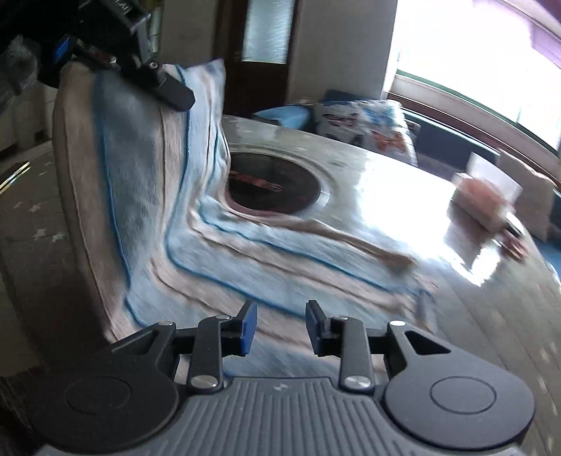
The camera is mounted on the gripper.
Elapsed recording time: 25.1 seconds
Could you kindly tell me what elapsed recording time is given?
The elapsed recording time given is 25.1 seconds.
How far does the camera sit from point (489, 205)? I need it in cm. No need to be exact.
That's 37 centimeters.
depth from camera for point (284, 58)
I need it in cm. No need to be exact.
I'd say 184 centimeters.
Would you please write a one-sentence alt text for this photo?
A striped cloth lies partly on a shiny surface and is partly raised near black gripper parts in a bright room.
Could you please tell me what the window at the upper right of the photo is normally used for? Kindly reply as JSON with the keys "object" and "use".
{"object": "window", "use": "letting in daylight"}
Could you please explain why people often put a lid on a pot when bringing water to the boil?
A lid traps heat and steam, so the water boils sooner and less energy is used.
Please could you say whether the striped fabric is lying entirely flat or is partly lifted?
Partly lifted
